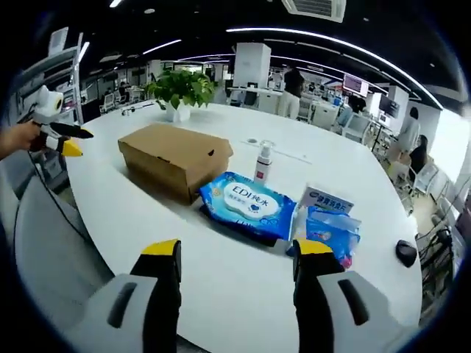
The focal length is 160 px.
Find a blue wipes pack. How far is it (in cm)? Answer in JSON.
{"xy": [236, 201], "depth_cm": 27.7}
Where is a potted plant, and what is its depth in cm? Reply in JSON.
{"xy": [182, 88], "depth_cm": 63.9}
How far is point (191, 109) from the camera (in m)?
0.996
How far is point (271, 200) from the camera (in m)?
0.291
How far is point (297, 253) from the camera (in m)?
0.084
